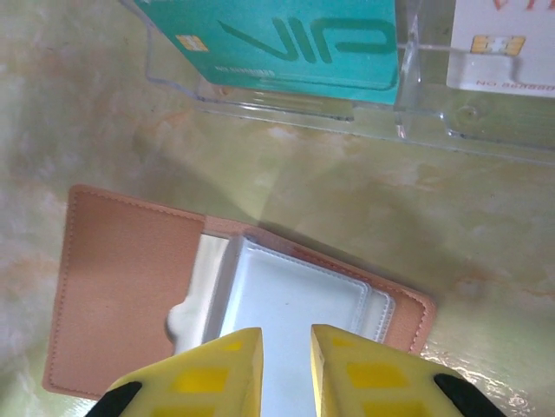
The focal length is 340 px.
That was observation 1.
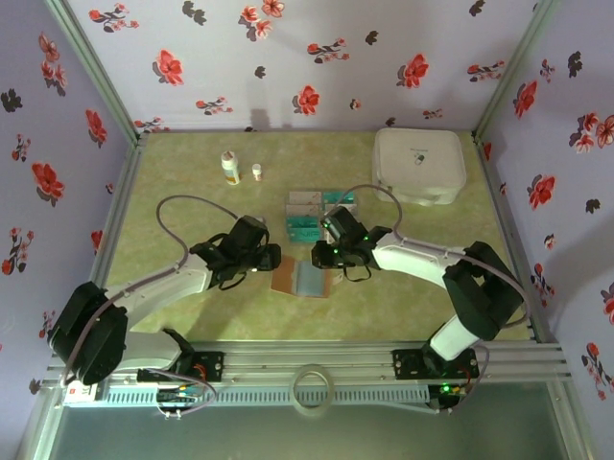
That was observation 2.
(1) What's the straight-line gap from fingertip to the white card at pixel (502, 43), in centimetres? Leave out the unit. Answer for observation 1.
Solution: 10
